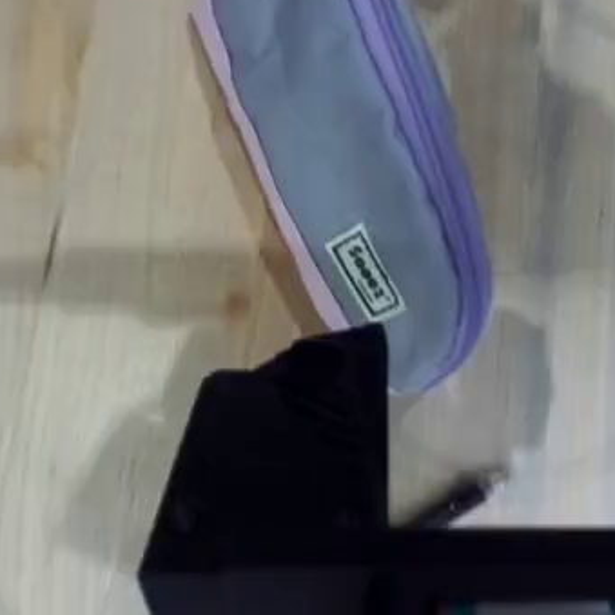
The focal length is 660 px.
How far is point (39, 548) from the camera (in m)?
0.28
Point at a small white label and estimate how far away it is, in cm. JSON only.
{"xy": [351, 245], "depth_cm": 27.3}
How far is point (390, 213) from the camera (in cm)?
25.5
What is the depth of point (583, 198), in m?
0.37
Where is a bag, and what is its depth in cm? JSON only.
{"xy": [311, 33], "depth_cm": 25.7}
